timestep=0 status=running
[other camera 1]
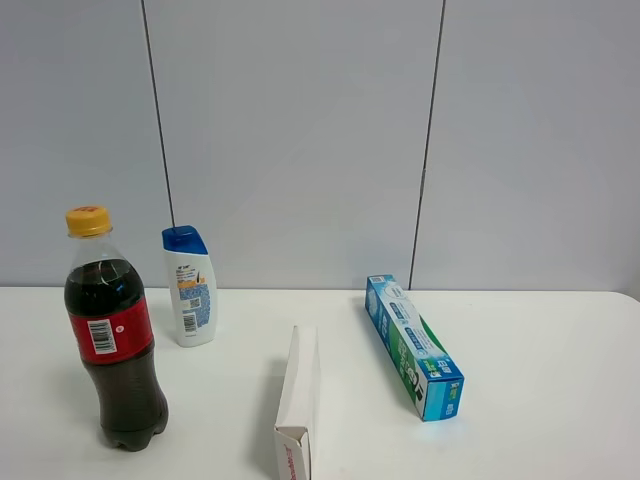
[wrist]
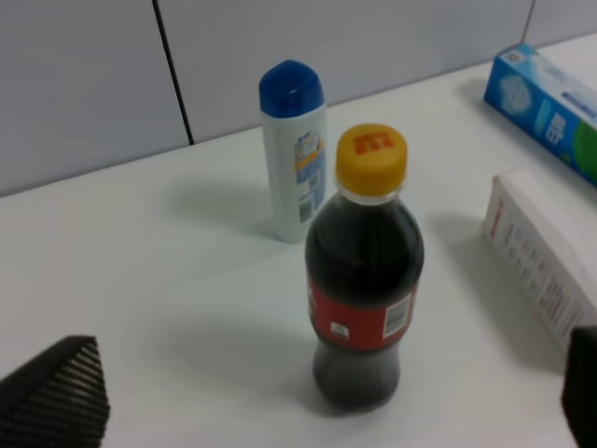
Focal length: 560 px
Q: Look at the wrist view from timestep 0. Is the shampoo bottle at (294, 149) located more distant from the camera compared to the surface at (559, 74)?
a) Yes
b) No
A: b
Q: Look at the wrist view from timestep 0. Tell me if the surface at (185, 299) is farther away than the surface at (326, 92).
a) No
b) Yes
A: a
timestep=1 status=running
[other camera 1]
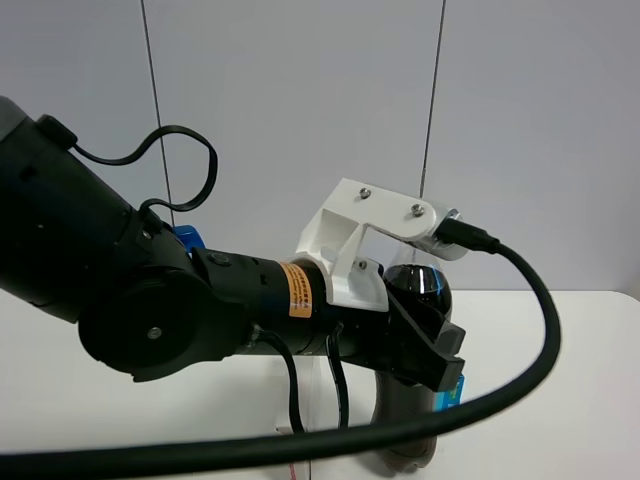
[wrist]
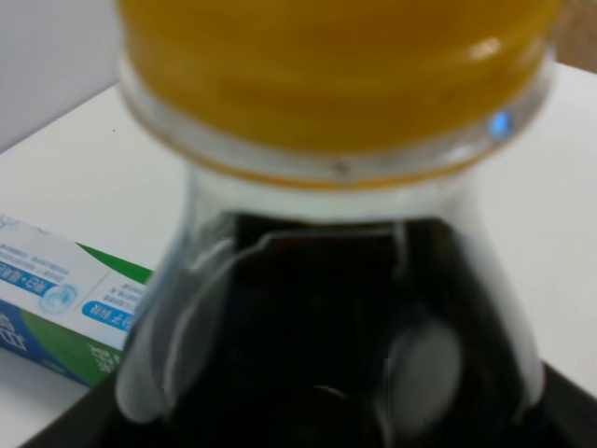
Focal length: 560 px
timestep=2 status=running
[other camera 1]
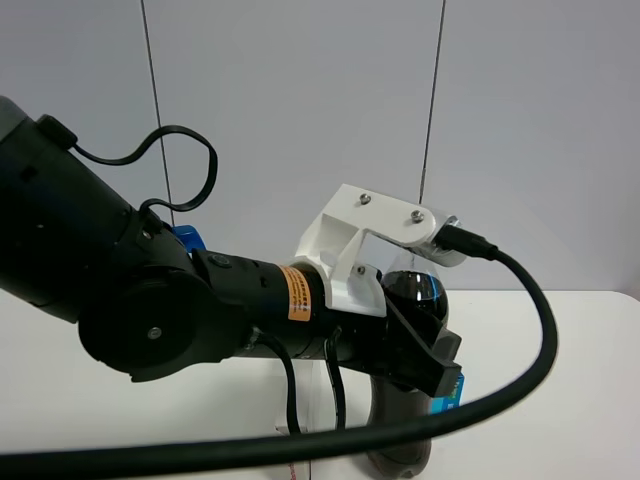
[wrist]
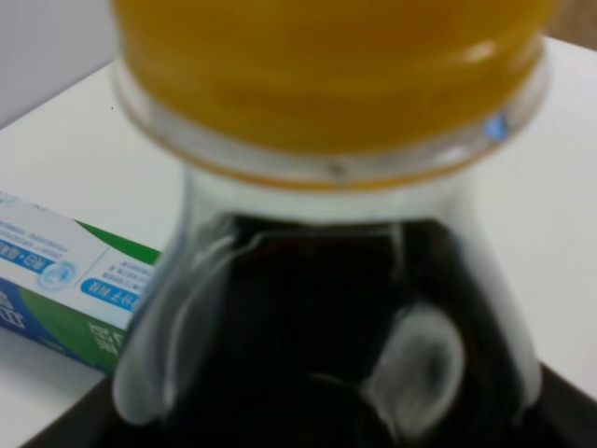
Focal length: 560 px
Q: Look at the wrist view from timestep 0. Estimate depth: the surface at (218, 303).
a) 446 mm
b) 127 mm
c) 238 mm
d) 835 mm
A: a
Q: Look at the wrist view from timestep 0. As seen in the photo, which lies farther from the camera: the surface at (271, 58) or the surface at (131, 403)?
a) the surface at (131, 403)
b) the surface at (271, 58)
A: b
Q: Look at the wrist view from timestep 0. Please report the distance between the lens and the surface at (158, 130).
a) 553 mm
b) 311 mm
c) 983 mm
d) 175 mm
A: a
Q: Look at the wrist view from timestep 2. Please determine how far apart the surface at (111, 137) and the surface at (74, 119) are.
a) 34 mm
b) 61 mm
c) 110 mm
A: a
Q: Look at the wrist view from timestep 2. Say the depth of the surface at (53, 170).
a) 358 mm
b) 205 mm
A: a
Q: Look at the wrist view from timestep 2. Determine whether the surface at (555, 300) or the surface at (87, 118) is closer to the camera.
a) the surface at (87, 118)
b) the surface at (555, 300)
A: b
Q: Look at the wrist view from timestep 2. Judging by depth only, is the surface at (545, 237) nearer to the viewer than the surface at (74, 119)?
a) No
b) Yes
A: b
